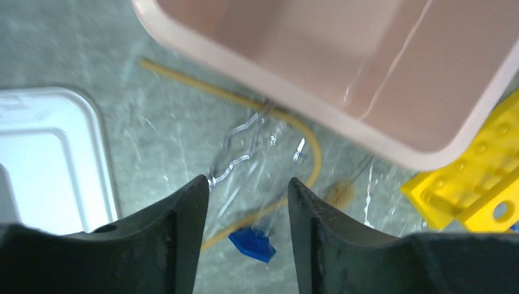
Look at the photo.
- If you crop this photo from the bottom edge upward, is the tan tubing at pixel (x=245, y=101) the last of the two to be cut away, compared with the blue-capped tube at pixel (x=252, y=243)?
A) no
B) yes
- B
- Calling sorted(objects, key=lambda o: o.y) on pixel coordinates with y pointing down, which is first, the blue-capped tube at pixel (x=252, y=243) or the tan tubing at pixel (x=245, y=101)?
A) the blue-capped tube
B) the tan tubing
- B
